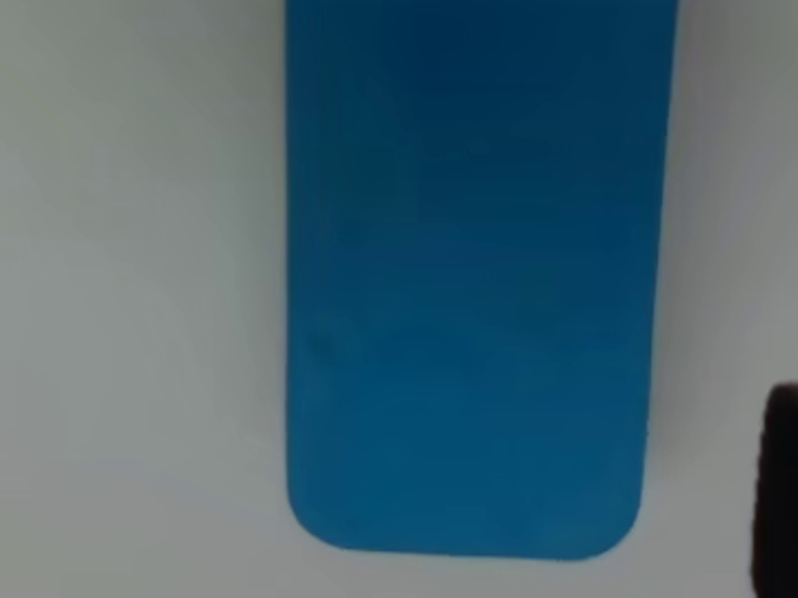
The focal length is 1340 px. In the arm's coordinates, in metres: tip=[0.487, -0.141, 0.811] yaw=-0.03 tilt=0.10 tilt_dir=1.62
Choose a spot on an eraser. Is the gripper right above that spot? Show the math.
Eraser: pixel (487, 154)
Going straight down, the gripper lands at: (312, 213)
Gap right in the picture ≈ 0.023 m
Gap up in the picture ≈ 0.009 m
Picture right, in the arm's axes = (cos(yaw), sin(yaw)) = (cos(-0.03), sin(-0.03)) = (1.000, -0.030)
Picture up, in the arm's axes = (-sin(yaw), cos(yaw)) = (0.030, 1.000)
Move = gap right × picture right + gap up × picture up = 0.023 × (1.000, -0.030) + 0.009 × (0.030, 1.000) = (0.023, 0.008) m
Goal = tip + move = (0.487, -0.141) + (0.023, 0.008) = (0.510, -0.133) m
Length of the move = √(0.023² + 0.008²) = 0.024 m
Lined up (within 0.02 m)? 0.024 ≥ 0.02, so no
